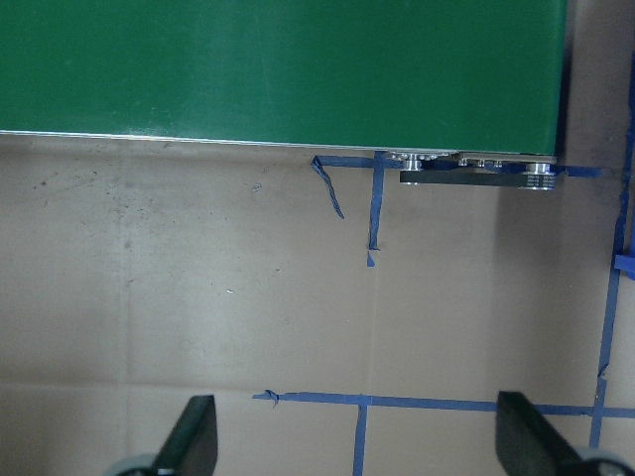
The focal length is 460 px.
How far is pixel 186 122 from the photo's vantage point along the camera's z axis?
37.9cm

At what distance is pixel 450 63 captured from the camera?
369 millimetres

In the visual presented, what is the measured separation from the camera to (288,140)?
14.87 inches

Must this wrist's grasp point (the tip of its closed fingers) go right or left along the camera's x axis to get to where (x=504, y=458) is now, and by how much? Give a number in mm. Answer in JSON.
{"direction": "right", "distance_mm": 44}

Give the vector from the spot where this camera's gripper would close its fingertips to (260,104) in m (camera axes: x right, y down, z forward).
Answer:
(-0.060, -0.166, 0.216)

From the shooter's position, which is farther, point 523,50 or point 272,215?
point 272,215

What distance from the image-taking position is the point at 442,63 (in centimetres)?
36.9

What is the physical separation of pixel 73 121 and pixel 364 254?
0.926 ft

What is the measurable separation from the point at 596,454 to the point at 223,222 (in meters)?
0.446

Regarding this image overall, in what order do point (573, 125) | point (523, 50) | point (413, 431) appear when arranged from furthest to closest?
point (413, 431), point (573, 125), point (523, 50)

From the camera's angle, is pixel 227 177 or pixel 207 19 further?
pixel 227 177

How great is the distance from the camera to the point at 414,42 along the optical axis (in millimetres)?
368

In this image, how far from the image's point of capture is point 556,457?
4.32 inches

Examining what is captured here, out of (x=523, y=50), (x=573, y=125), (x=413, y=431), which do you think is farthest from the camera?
(x=413, y=431)

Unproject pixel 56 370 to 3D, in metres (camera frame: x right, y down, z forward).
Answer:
(-0.272, 0.137, 0.475)

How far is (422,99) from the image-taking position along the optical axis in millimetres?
372

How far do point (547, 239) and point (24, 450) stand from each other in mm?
580

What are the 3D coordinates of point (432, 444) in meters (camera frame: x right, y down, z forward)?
(0.115, 0.212, 0.473)

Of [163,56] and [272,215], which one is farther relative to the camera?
[272,215]

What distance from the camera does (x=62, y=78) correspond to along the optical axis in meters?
0.378

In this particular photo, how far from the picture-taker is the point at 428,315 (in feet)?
1.511

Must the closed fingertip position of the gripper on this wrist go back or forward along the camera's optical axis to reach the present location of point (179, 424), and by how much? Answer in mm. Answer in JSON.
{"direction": "back", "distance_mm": 35}

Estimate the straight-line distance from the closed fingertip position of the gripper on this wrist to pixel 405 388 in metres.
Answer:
0.331

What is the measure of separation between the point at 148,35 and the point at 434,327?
1.213 feet

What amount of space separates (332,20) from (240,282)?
254 millimetres

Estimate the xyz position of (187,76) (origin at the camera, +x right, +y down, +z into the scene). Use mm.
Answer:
(-108, -131, 376)

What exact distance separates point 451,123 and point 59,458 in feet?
1.686
